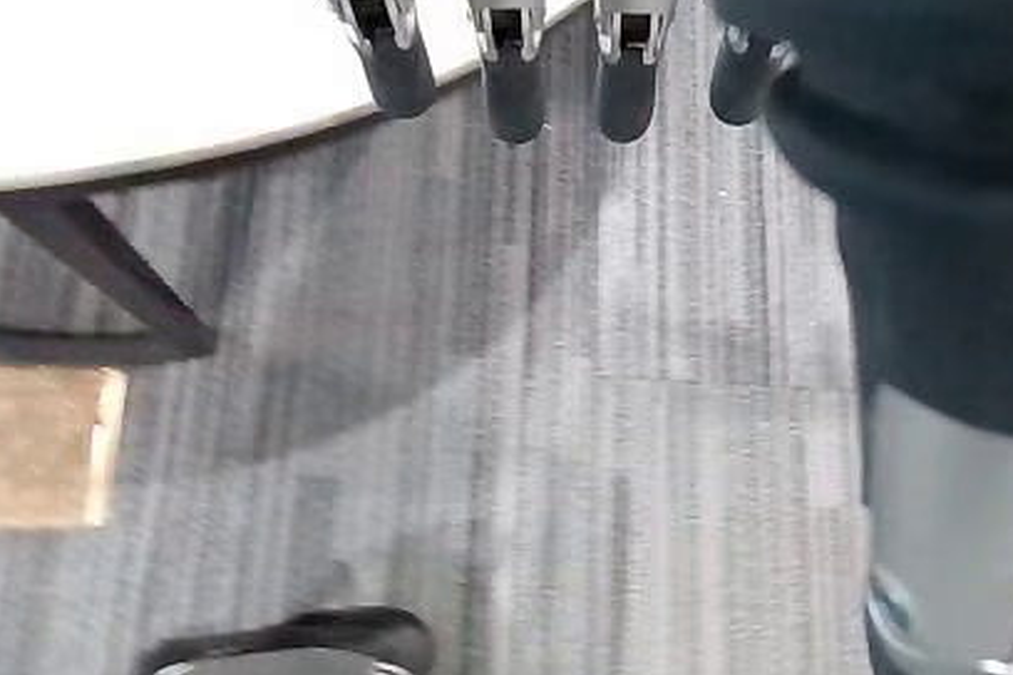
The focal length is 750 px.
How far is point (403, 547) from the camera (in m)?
0.616
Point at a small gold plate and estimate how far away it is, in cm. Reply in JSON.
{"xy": [16, 440], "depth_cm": 57.8}
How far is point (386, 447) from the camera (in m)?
0.629
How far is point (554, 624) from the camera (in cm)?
63.0
